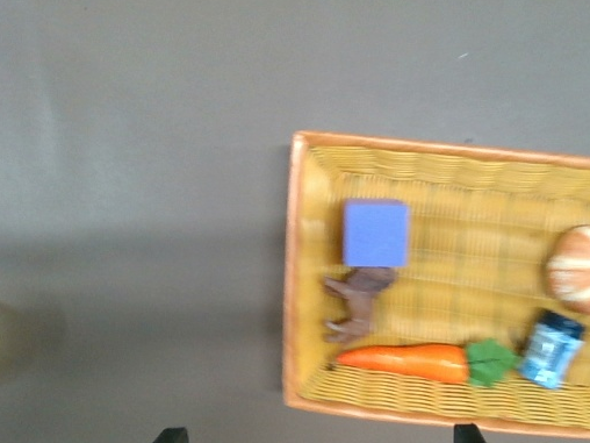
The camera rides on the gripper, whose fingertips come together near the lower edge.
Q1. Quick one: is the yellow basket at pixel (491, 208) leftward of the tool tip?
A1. No.

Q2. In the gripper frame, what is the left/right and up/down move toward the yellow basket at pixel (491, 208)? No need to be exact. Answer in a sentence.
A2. The sideways and vertical offset from the gripper's axis to the yellow basket at pixel (491, 208) is 17 centimeters right and 9 centimeters up.

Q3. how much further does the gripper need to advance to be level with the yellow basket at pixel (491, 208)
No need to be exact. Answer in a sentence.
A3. In the pointing direction, the distance still to close between the jaws and the yellow basket at pixel (491, 208) is 34 centimeters.

